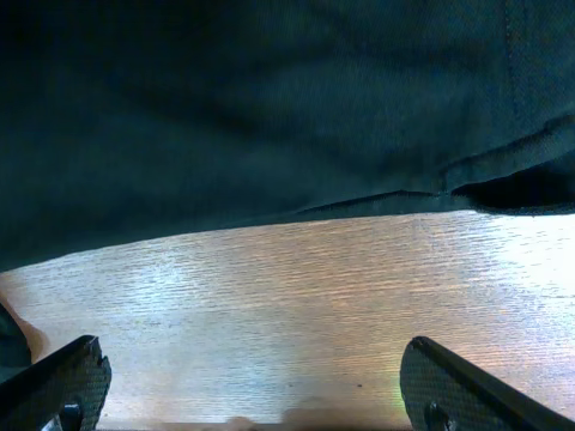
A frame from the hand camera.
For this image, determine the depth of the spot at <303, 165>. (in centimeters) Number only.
15.7
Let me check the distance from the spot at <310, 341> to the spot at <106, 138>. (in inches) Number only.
6.0
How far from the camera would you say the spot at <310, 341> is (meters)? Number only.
0.224
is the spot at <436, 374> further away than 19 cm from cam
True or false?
False.
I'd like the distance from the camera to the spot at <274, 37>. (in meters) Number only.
0.134
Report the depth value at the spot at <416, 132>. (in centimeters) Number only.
14.2
